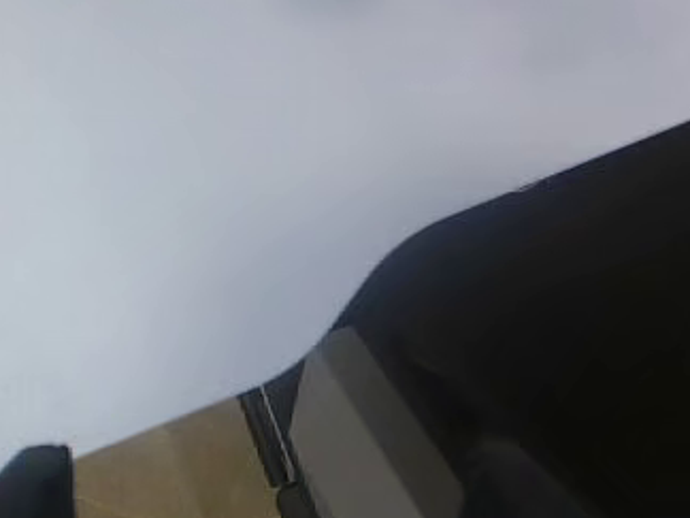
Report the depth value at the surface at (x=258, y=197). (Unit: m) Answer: approx. 0.279 meters
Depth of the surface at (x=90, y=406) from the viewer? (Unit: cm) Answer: approx. 28.3 centimeters
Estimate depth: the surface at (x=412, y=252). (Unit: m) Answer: approx. 0.292 meters
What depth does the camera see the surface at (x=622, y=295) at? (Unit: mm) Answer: approx. 638 millimeters
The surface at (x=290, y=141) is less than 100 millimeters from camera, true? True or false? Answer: false
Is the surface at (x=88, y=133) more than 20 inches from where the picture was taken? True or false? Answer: false
